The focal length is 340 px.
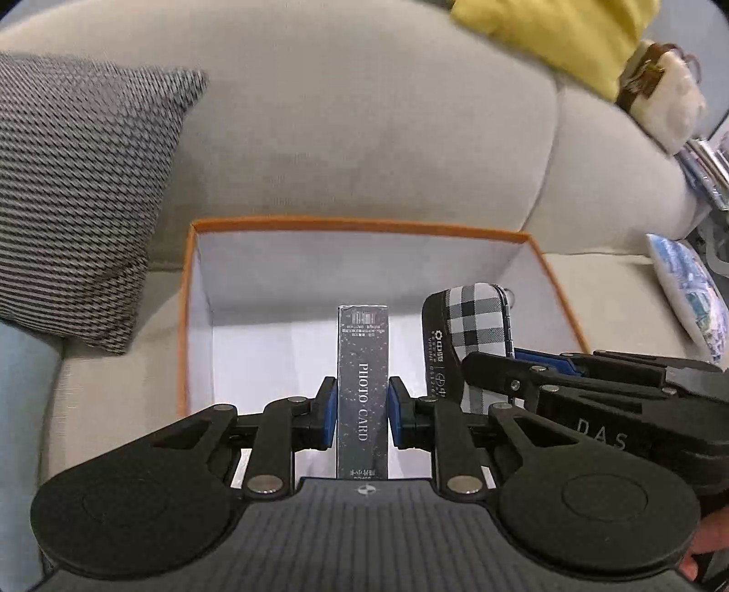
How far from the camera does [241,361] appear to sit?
262 mm

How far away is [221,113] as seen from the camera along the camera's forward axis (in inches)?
9.64

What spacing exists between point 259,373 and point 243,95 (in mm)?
237

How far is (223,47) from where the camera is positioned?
8.35 inches

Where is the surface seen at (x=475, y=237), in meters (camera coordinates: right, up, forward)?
(0.091, 0.057, 0.270)

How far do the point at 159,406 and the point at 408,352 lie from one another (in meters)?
0.219

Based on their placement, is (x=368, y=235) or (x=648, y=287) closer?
(x=368, y=235)

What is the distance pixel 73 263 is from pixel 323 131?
0.792 feet

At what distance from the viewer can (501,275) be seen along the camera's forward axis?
32.5 centimetres

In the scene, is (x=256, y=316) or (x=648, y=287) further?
(x=648, y=287)

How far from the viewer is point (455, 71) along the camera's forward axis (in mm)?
297

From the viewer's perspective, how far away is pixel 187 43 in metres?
0.197

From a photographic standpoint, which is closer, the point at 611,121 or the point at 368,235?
the point at 368,235

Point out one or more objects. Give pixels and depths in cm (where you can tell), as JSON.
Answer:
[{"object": "plaid case", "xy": [479, 318], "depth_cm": 16.6}, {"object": "dark photo card box", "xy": [363, 382], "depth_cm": 12.2}, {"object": "beige sofa backrest", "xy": [364, 127], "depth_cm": 30.2}, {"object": "blue patterned cushion", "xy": [687, 291]}, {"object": "houndstooth cushion", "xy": [77, 191]}, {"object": "plush toy", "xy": [660, 100]}]

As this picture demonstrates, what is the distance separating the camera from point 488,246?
11.06 inches

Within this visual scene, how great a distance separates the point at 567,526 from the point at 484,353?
10.9 cm

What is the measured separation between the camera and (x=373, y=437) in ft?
0.396

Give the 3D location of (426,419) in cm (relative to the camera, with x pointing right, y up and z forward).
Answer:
(1.9, -3.4, 10.0)
